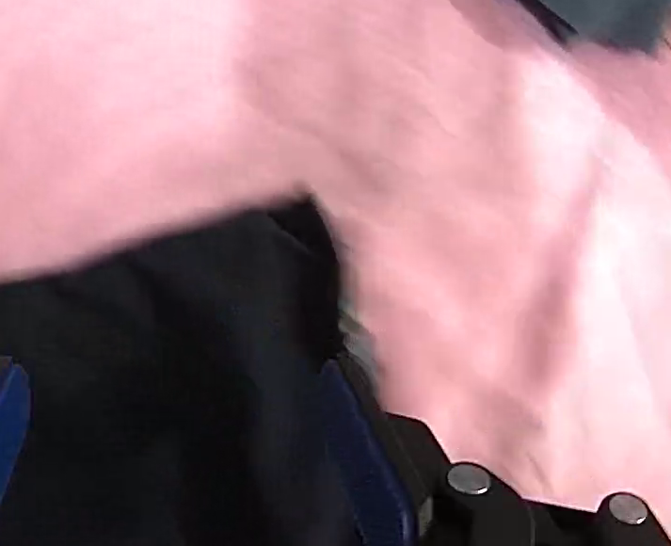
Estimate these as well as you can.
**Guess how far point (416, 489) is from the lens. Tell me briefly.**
Roughly 8.2 centimetres.

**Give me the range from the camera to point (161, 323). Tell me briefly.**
Looks like 17.0 centimetres.

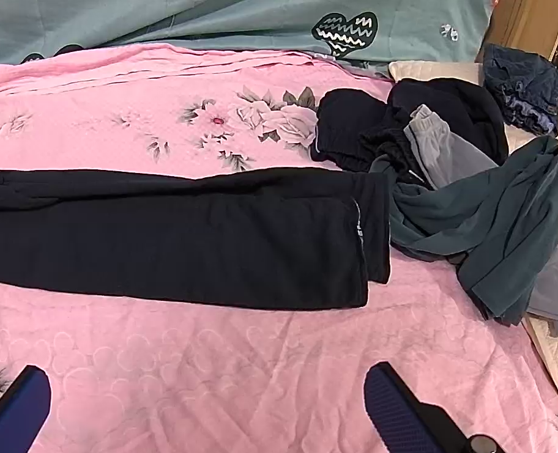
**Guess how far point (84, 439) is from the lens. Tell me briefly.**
Roughly 23.7 centimetres.

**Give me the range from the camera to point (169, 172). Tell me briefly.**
Looks like 46.0 centimetres.

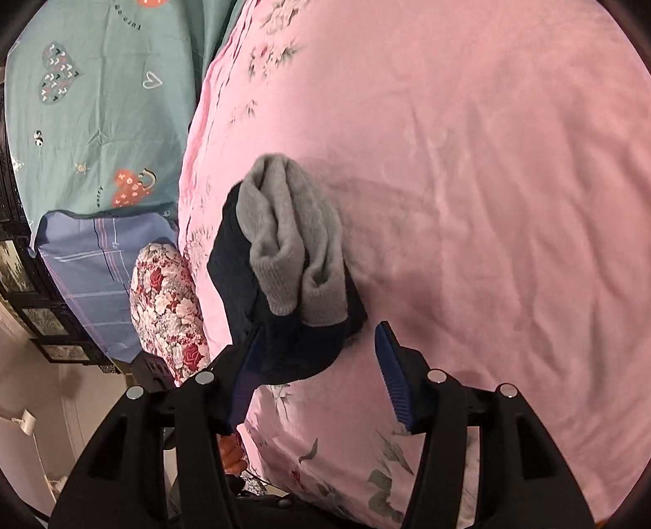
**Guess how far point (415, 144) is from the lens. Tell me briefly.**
Roughly 12.7 centimetres.

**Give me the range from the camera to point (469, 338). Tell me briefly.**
Looks like 10.1 centimetres.

